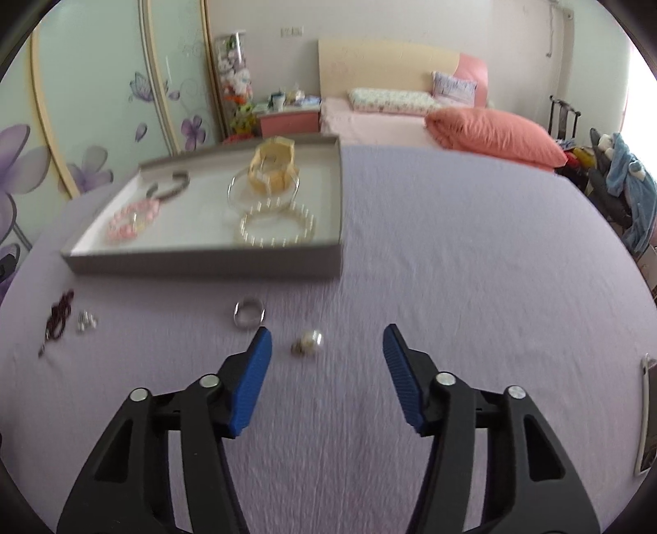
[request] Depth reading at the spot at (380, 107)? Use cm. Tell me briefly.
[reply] Close to 141.9 centimetres.
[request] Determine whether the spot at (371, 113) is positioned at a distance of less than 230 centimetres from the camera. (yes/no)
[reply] Yes
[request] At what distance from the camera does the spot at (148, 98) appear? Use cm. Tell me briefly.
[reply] Roughly 88.4 centimetres.
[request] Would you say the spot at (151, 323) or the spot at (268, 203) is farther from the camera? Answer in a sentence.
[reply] I'd go with the spot at (268, 203).
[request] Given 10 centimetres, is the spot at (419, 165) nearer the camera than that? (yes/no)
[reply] No
